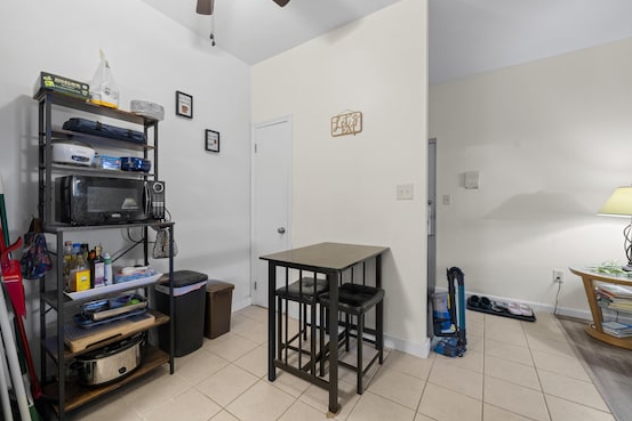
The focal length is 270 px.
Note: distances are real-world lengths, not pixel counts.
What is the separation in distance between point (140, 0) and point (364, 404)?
335 cm

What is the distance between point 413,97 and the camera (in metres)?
2.08

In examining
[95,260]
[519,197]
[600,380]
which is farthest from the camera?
[519,197]

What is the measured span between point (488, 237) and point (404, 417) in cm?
246

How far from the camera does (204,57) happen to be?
99.5 inches

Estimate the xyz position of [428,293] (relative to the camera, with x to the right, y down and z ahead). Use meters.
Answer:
(0.91, 0.67, 2.22)

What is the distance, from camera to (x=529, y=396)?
5.61 ft

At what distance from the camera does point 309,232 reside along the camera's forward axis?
2684mm

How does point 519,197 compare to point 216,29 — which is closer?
point 216,29

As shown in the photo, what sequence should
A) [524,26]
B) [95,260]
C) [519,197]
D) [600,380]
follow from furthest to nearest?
1. [519,197]
2. [524,26]
3. [600,380]
4. [95,260]

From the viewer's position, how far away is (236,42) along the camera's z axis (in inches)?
102

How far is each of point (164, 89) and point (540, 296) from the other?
431 centimetres

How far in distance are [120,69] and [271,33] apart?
1.34 m

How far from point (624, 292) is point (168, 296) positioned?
3772 millimetres

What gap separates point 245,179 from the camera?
3017 millimetres

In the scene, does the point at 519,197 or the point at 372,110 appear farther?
the point at 519,197

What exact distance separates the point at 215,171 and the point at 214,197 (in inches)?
10.6

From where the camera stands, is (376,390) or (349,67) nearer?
(376,390)

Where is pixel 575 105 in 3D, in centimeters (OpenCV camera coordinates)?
(265, -109, 275)

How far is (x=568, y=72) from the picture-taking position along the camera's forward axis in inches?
109

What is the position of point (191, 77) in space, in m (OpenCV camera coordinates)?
(-1.18, -1.27, 2.43)

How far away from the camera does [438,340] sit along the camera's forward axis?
2329 millimetres

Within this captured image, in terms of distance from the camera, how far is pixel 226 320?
246 cm
